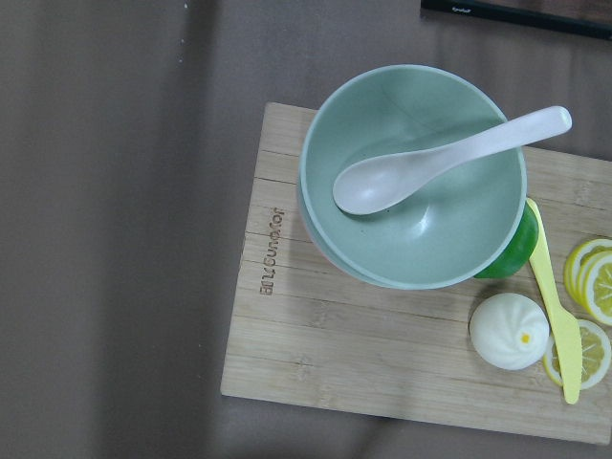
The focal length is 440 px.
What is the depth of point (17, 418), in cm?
35.1
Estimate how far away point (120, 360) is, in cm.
35.7
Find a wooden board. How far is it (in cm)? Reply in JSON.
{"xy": [321, 338], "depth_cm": 36.1}
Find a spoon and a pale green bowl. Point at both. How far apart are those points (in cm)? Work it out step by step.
Spoon: at (375, 184), depth ≈ 30.1 cm
Pale green bowl: at (441, 236), depth ≈ 30.2 cm
Difference across the image ≈ 5.8 cm
Depth difference = 30.2 - 30.1 = 0.1 cm
Total distance = sqrt(difference across the image^2 + depth difference^2) = sqrt(5.8^2 + 0.1^2) = 5.8 cm
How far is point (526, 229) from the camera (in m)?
0.325
